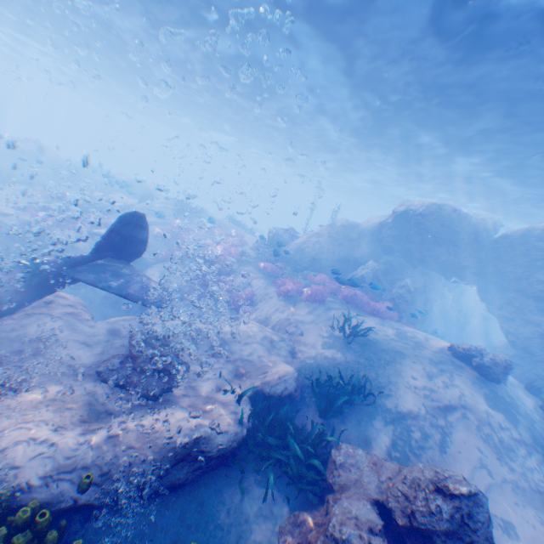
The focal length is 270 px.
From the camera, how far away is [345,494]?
469cm

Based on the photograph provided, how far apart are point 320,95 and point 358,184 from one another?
78.5 feet

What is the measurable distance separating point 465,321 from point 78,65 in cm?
4895

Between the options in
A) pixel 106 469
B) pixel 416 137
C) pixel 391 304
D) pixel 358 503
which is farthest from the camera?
pixel 416 137

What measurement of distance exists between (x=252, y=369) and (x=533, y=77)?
14.3m

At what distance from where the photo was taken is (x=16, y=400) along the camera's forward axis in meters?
4.45

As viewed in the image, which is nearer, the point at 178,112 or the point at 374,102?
the point at 374,102

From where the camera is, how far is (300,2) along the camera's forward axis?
10.5 m

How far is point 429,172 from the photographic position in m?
23.6

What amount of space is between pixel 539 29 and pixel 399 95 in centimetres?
634

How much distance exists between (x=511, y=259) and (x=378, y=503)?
52.8 ft

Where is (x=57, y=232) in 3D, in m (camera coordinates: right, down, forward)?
(-11.09, -2.04, 14.05)

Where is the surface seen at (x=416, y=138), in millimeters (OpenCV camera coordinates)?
(9607, -8875, 18031)

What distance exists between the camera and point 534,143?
13836 millimetres

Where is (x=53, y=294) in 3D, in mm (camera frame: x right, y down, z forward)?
(-5809, 598, 7219)

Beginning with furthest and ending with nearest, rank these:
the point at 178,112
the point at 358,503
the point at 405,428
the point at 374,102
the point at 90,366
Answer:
the point at 178,112, the point at 374,102, the point at 405,428, the point at 90,366, the point at 358,503

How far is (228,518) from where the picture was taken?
458 cm

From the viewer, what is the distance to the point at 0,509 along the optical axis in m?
3.33

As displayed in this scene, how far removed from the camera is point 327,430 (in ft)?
22.7

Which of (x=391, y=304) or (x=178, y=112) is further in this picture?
(x=178, y=112)

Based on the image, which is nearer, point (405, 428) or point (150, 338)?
point (150, 338)

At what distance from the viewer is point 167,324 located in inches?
314

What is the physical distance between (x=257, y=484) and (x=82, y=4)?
26.4 metres
